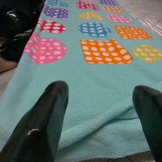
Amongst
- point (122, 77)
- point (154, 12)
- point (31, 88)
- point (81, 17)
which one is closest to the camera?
point (31, 88)

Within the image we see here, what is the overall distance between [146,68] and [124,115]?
19.4 centimetres

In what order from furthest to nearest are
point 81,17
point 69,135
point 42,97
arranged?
point 81,17 → point 69,135 → point 42,97

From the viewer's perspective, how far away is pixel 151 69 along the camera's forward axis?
0.35 metres

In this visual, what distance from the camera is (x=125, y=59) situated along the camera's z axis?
379mm

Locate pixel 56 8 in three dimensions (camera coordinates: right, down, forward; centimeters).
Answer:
(-12.0, -36.3, 69.5)

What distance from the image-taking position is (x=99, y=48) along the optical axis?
16.62 inches

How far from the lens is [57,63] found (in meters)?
0.34

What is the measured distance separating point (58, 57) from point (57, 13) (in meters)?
0.37

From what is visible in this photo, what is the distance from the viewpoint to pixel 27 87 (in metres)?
0.27

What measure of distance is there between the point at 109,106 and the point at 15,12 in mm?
1084

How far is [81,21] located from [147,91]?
0.58 metres

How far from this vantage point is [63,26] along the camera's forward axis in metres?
0.53

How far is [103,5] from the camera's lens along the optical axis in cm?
84.2

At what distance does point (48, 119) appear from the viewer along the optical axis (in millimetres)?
63

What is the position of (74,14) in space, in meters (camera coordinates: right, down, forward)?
(-0.029, -0.318, 0.656)

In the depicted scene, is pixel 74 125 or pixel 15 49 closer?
pixel 74 125

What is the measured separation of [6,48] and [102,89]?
3.038 feet

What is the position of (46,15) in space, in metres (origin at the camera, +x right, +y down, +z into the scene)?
(-0.147, -0.283, 0.599)

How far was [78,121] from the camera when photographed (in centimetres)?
21.4

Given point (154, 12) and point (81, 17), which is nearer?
point (81, 17)

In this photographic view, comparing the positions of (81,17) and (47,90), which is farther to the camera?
(81,17)

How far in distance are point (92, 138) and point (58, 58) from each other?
8.93 inches
